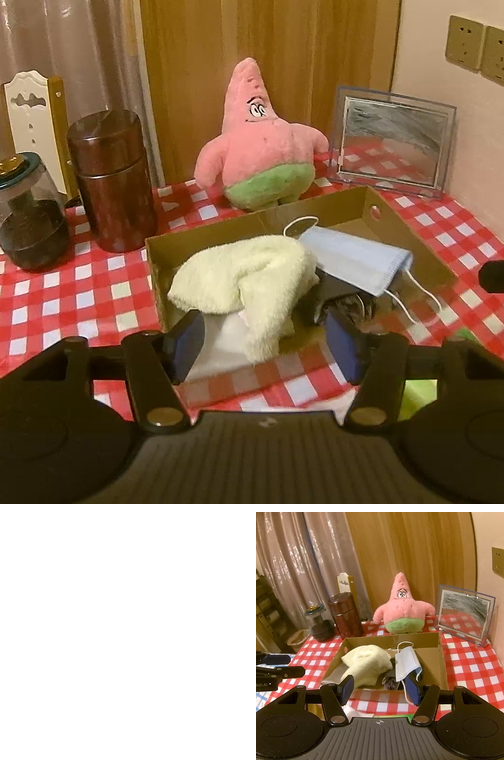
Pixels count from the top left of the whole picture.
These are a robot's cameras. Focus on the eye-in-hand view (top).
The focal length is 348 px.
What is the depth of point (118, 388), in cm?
33.2
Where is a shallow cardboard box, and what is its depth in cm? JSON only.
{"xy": [410, 236], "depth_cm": 44.0}
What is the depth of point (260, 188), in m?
0.52
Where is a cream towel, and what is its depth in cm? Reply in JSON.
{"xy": [248, 277], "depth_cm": 35.7}
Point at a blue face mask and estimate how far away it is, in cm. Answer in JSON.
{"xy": [360, 259], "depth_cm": 39.3}
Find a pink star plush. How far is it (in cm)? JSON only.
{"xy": [259, 143], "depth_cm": 50.0}
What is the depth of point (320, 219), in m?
0.52
